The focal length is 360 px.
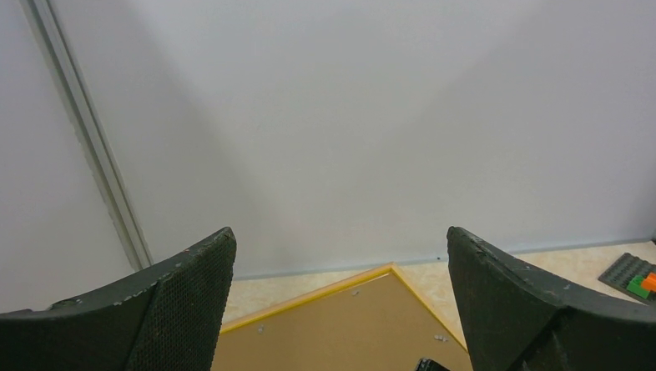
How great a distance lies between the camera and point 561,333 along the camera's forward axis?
6.9 cm

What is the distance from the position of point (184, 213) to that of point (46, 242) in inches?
9.42

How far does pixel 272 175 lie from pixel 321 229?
0.161 m

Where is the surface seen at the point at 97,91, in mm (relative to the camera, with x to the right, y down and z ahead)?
(-383, -157, 609)

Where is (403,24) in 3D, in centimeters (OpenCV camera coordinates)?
(12.5, -26.5, 59.0)

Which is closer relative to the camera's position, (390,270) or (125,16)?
(125,16)

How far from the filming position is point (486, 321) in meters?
0.105

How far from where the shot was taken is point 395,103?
2.140 ft

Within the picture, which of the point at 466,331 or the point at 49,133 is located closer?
the point at 466,331

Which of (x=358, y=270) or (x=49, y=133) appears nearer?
(x=49, y=133)

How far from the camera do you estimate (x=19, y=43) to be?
512 millimetres

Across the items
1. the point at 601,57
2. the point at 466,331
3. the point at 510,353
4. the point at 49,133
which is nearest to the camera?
the point at 510,353

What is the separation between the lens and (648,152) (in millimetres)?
730

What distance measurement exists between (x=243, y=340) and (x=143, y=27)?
0.547 meters

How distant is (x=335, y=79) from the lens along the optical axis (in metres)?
0.627

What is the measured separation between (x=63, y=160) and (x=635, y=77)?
1009 millimetres

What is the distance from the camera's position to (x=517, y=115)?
2.215 ft

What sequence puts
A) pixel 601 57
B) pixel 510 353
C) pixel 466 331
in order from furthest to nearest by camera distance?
pixel 601 57, pixel 466 331, pixel 510 353

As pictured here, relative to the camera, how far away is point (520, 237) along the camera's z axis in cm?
81.2

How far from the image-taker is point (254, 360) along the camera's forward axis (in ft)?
2.005

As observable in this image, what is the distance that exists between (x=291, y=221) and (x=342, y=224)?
0.108m

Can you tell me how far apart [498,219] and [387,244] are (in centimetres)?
25.3

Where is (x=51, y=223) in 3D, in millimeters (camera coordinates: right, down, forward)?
(-405, 55, 537)
